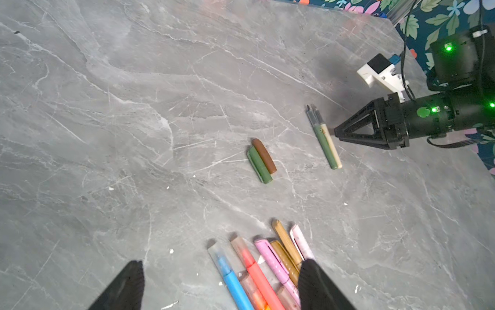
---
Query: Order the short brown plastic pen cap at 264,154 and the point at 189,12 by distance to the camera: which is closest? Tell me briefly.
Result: Looks like the short brown plastic pen cap at 264,154.
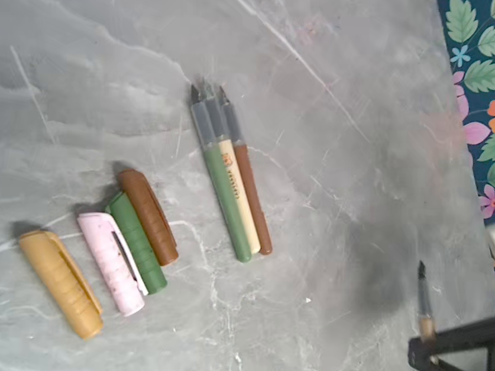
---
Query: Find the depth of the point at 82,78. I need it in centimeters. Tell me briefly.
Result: 24.1 cm from the camera.
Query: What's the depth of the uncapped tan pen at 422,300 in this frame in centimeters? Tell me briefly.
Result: Close to 35.9 cm.
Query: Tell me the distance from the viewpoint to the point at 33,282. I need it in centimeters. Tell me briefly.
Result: 20.5 cm from the camera.
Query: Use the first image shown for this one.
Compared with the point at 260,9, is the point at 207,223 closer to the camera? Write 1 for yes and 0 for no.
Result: 1
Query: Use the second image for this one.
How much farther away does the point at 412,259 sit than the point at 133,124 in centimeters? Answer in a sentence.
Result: The gap is 20.0 cm.
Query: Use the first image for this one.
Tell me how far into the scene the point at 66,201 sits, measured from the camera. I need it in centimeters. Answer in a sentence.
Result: The depth is 27.4 cm.
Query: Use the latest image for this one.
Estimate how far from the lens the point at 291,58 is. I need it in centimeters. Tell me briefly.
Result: Close to 37.2 cm.
